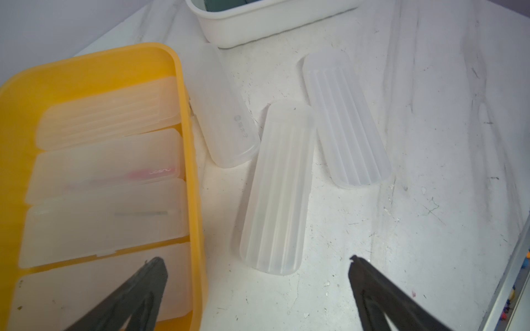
- Quick one: in the hand's frame, is the yellow bin at [78, 77] up or down from the tool line, and how far? A rough figure will do.
- Up by 70mm
- In this picture, the yellow bin at [78, 77] is left of the gripper or right?
- Left
- how much further does the gripper need to advance to be level with the yellow bin at [78, 77]
A rough figure will do.
- 234mm
